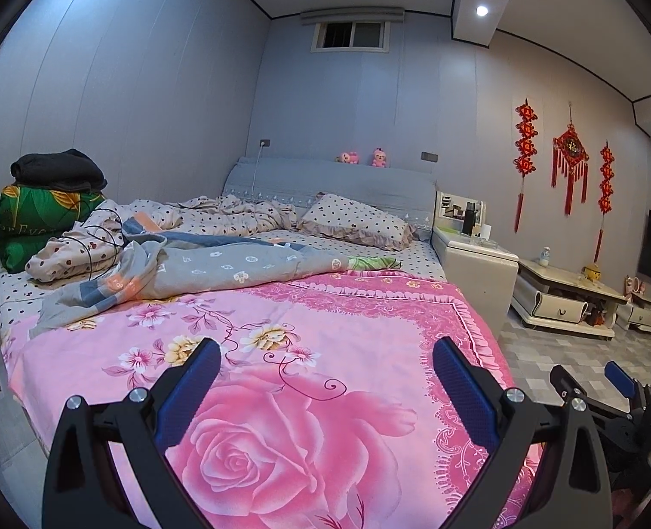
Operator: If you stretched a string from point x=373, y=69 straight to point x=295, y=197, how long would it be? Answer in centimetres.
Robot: Estimated: 158.6 centimetres.
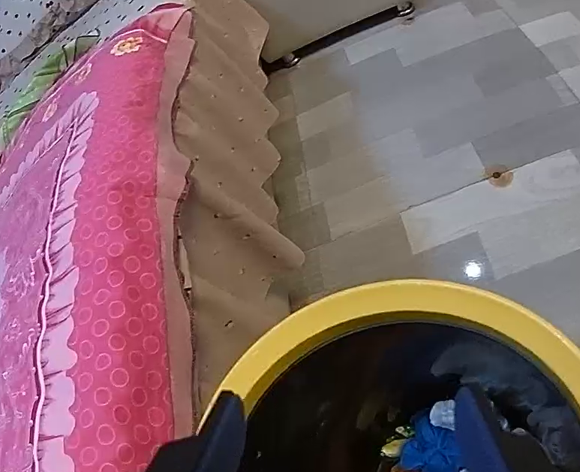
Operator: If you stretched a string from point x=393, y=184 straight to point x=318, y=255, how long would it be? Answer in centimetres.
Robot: Estimated: 20.3 centimetres.
